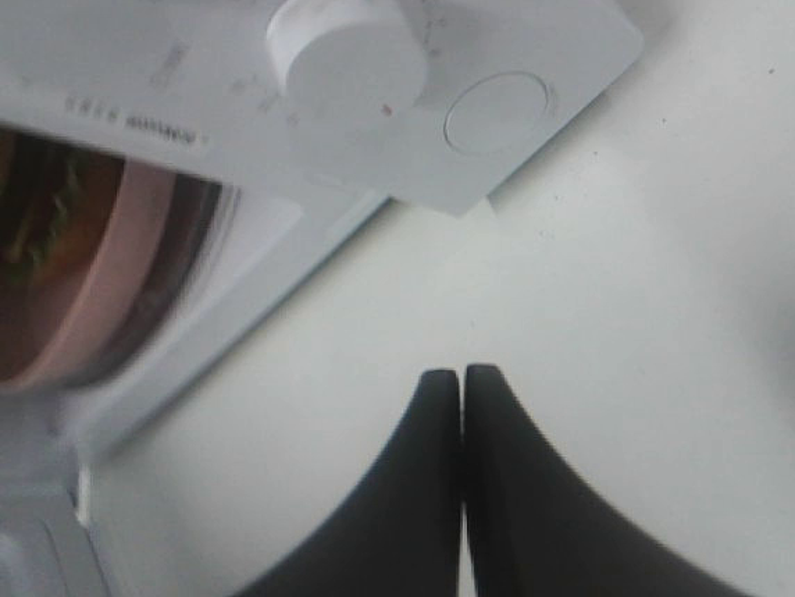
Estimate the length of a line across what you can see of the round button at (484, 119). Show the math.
Actual size: about 3.5 cm
Endpoints: (446, 139), (545, 89)
Size in pixels = sqrt((545 - 446)^2 + (139 - 89)^2) = 111 px
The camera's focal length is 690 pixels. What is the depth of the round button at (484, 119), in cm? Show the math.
Depth = focal length * actual size / size in pixels = 690 * 3.5 / 111 = 21.8 cm
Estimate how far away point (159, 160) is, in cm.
19.5
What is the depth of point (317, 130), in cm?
20.4
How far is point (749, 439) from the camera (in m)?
0.192
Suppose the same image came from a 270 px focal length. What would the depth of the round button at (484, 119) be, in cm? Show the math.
Depth = focal length * actual size / size in pixels = 270 * 3.5 / 111 = 8.5 cm
